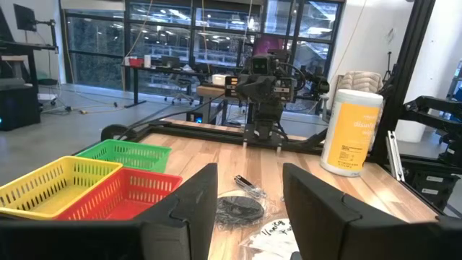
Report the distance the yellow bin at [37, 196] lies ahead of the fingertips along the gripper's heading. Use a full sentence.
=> The remaining forward travel before the fingers are even with the yellow bin at [37, 196] is 20.6 cm.
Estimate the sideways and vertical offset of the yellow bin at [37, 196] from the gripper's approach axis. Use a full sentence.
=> To line the gripper up with the yellow bin at [37, 196] in its own frame, it should move 31.3 cm left and 16.0 cm down.
